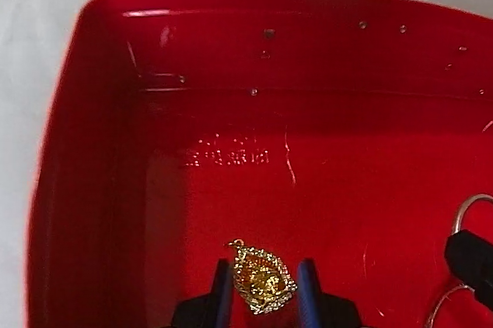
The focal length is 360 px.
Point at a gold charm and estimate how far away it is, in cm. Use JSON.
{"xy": [266, 286], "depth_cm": 14.4}
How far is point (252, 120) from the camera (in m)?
0.17
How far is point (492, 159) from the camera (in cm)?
18.5
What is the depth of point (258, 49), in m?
0.15
